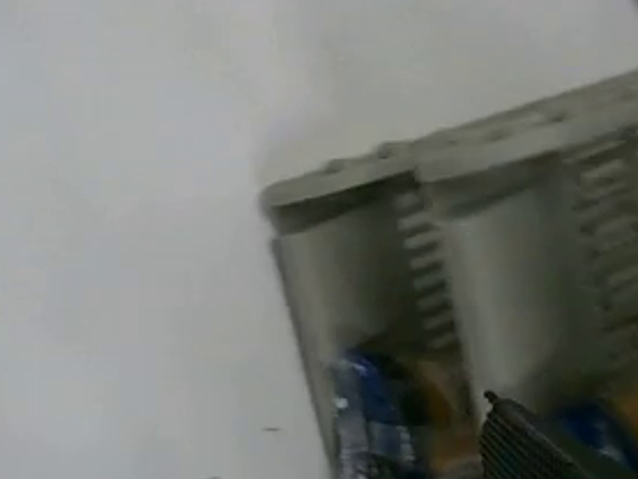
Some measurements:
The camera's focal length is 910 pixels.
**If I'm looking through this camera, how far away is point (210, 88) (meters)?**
0.381 meters.

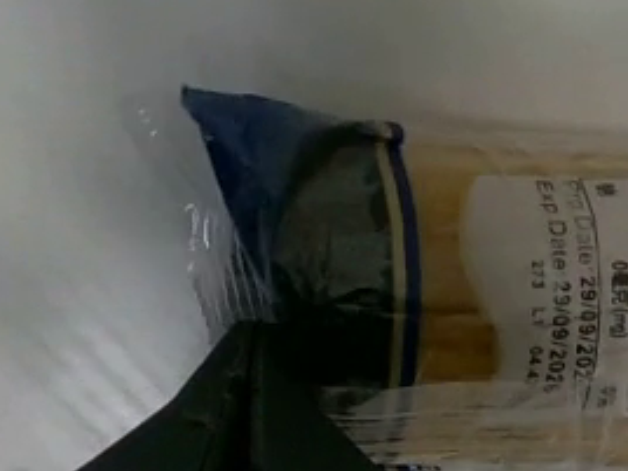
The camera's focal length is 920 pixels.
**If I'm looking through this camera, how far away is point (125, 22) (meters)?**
0.141 meters.

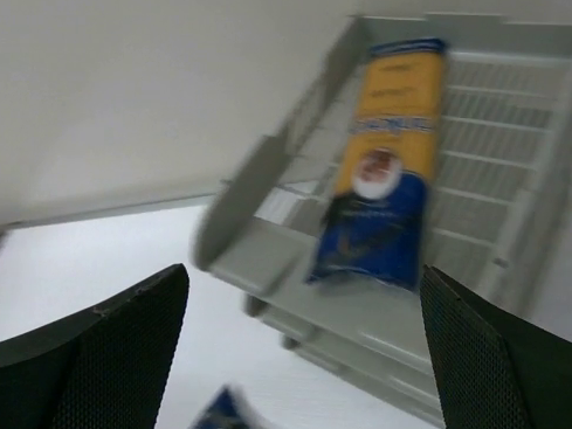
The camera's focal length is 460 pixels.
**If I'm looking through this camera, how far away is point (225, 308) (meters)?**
0.658 meters.

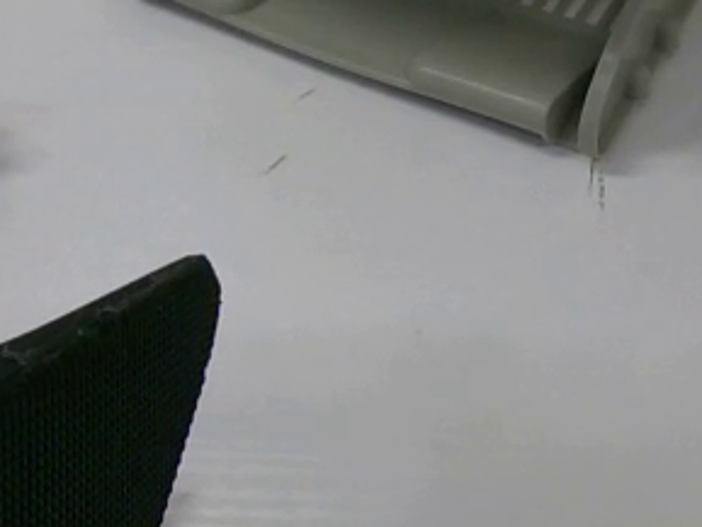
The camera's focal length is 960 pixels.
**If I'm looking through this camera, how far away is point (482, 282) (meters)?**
0.319 meters.

